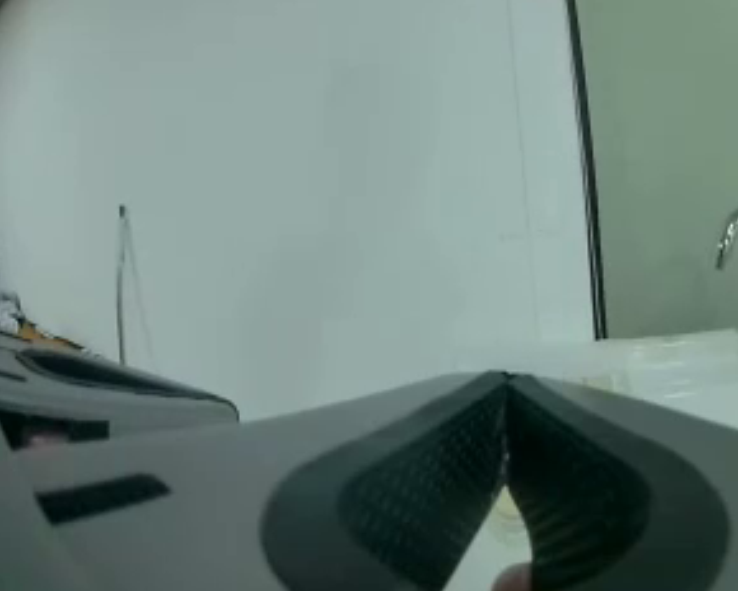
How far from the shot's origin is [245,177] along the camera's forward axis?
2.906 feet

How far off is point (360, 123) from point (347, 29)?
0.656ft

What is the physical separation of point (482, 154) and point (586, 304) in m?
0.311

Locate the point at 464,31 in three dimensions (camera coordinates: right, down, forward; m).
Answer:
(0.138, -0.451, 0.550)

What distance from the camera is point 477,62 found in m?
0.553

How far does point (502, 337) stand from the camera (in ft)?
2.166

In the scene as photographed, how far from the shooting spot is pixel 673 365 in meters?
0.482

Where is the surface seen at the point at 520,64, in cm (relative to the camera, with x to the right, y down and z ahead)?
(22.8, -37.4, 51.6)

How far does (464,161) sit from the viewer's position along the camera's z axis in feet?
2.009

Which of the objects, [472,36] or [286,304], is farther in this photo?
[286,304]

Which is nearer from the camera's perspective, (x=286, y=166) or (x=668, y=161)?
(x=668, y=161)

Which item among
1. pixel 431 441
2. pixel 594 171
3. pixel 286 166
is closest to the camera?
pixel 431 441

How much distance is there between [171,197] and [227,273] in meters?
0.290

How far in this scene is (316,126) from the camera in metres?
0.753

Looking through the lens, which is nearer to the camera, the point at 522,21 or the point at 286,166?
the point at 522,21

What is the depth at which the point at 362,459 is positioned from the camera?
71 millimetres

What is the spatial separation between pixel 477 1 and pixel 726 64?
1.772 feet

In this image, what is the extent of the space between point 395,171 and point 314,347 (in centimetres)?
42.2

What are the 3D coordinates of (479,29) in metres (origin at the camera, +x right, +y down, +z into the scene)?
(0.162, -0.450, 0.534)

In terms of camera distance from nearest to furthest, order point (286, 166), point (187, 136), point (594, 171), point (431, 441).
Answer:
1. point (431, 441)
2. point (594, 171)
3. point (286, 166)
4. point (187, 136)

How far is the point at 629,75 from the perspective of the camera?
0.552 meters

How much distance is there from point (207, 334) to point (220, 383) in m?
0.132

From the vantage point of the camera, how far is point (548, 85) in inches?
19.73
